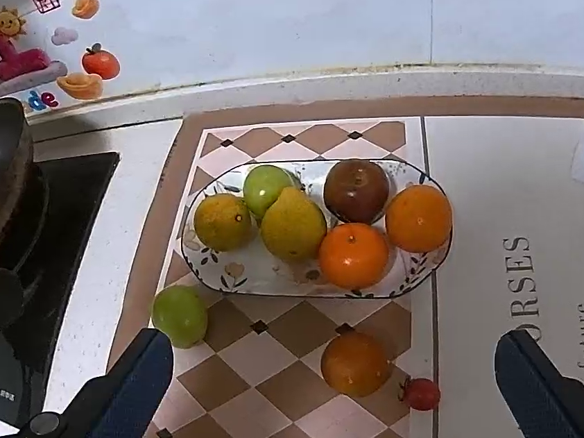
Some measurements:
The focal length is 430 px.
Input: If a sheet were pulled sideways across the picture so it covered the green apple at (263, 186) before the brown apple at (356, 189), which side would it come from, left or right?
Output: left
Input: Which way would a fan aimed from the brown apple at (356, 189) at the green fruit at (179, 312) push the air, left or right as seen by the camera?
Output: left
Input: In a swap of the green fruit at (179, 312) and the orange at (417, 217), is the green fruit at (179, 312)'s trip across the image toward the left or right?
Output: right
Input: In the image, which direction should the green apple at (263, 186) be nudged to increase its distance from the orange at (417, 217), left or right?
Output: left
